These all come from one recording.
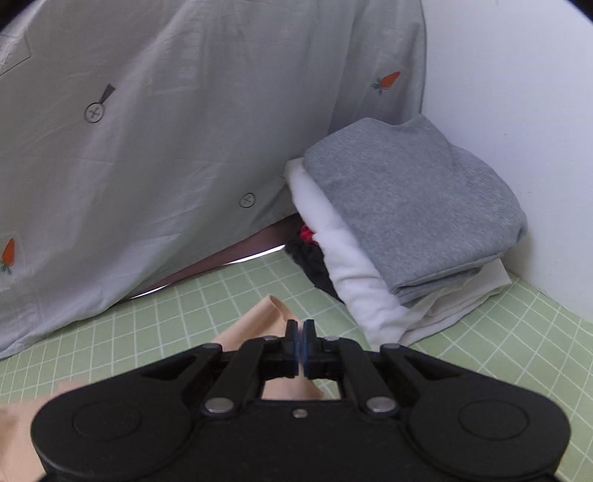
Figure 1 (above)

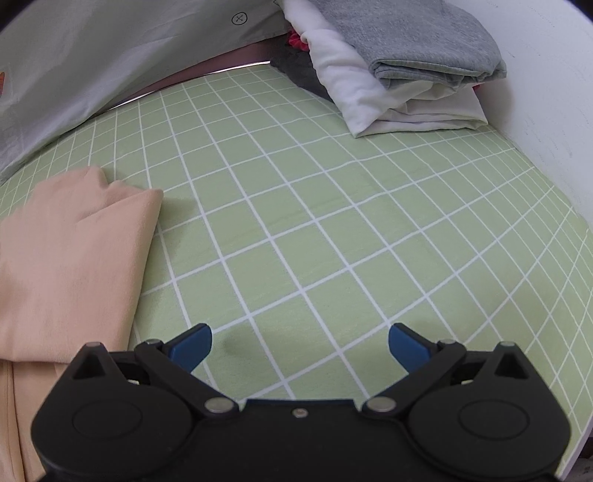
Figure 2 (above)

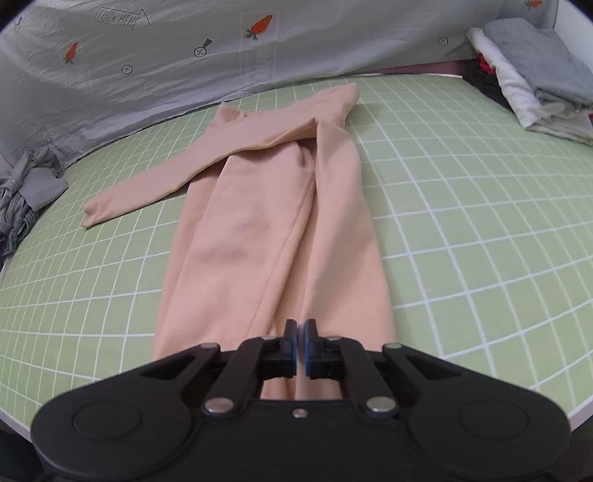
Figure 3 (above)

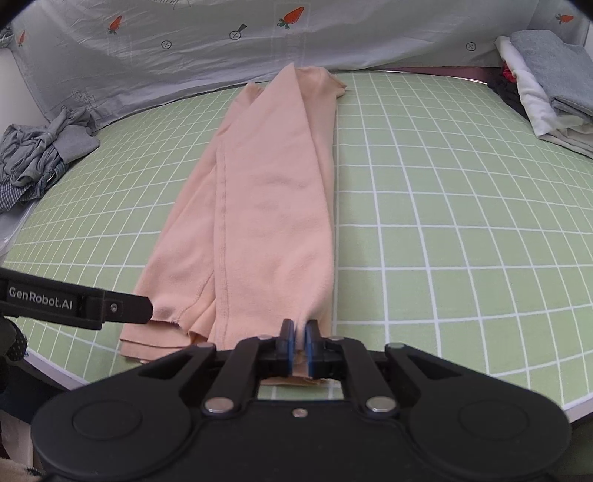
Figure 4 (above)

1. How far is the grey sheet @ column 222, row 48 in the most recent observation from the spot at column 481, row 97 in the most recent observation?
0.604 metres
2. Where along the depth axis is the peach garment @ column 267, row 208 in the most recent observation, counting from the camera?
0.219 metres
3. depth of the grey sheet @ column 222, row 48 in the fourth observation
0.509 metres
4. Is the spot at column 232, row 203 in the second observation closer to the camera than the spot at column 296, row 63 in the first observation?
yes
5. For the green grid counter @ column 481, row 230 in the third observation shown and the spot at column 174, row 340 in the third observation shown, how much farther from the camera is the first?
0.046 metres
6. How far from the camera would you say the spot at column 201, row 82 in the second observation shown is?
0.354 metres
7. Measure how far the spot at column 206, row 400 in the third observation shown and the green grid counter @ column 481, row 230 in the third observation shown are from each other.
0.270 metres
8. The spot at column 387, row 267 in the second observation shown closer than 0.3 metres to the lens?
yes
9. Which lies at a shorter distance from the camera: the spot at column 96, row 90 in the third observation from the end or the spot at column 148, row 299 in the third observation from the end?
the spot at column 148, row 299 in the third observation from the end
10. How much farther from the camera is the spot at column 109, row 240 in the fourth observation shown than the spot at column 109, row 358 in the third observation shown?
0.089 metres
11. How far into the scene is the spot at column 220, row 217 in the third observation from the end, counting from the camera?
0.210 metres
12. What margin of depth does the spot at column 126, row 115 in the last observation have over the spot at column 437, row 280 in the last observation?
0.423 metres
